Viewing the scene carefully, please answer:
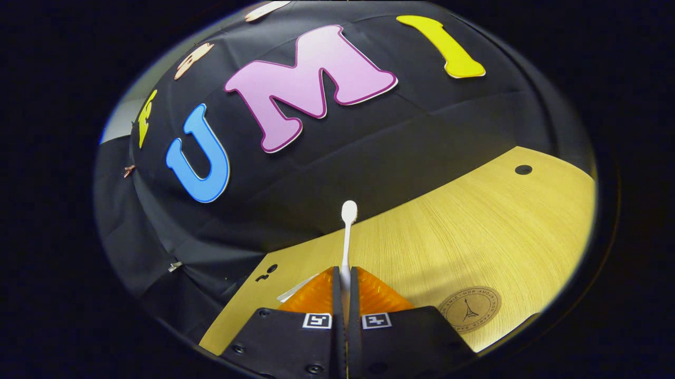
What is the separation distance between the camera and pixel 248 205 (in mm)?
493

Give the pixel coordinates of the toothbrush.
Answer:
(347,231)

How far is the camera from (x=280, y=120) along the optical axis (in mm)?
353

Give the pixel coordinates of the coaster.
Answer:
(470, 309)

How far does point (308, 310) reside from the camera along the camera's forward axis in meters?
0.07

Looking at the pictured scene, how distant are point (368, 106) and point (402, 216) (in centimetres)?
31.4

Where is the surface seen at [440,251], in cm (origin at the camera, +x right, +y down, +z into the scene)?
(17.4, 11.1, 24.0)

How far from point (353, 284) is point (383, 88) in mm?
408

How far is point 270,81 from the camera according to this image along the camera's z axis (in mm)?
294

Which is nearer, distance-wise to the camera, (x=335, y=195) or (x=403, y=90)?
(x=403, y=90)

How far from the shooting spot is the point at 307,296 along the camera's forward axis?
0.09 metres

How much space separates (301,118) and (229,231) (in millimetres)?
543

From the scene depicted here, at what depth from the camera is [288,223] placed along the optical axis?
53.0 centimetres

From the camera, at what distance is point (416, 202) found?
1.394 ft

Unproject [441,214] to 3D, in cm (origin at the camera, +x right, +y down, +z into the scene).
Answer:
(22.4, 5.0, 32.5)

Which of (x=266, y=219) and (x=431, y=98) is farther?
(x=266, y=219)

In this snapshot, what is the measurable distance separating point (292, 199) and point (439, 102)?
49.8 centimetres

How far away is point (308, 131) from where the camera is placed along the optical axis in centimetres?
36.8

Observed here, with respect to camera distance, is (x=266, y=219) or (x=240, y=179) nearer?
(x=240, y=179)
